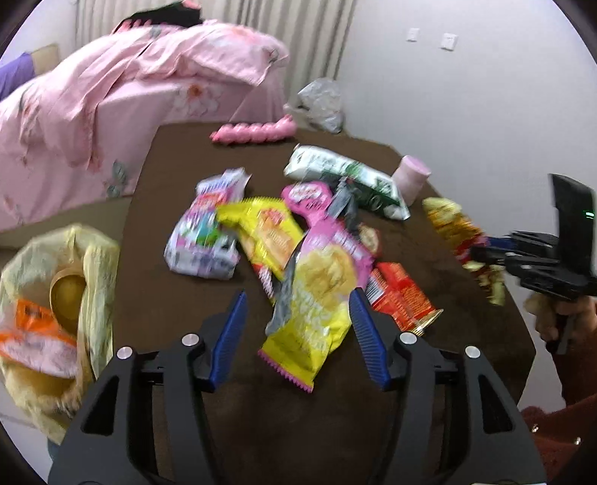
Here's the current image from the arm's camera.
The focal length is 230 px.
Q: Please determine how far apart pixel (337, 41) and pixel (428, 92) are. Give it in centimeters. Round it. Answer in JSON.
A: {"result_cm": 134}
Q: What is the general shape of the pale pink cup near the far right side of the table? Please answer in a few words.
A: Roughly cylindrical
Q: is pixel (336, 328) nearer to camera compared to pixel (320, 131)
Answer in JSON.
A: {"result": true}
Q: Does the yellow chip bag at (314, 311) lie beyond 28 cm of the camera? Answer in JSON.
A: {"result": false}
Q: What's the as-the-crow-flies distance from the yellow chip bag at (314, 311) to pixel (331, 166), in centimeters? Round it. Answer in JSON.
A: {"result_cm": 21}
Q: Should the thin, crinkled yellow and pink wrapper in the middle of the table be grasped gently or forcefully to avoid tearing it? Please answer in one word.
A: Gently
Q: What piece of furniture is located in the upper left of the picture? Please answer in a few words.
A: A bed
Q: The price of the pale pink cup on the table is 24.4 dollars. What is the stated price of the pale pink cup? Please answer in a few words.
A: 24.4 dollars
